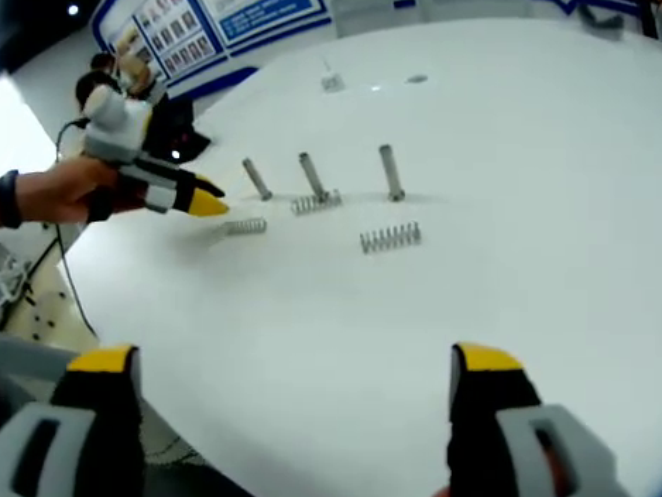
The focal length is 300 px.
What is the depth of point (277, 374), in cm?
19.3
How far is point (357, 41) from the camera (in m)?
0.872
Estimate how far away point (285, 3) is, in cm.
200.7
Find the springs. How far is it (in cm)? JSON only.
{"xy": [390, 236], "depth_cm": 23.5}
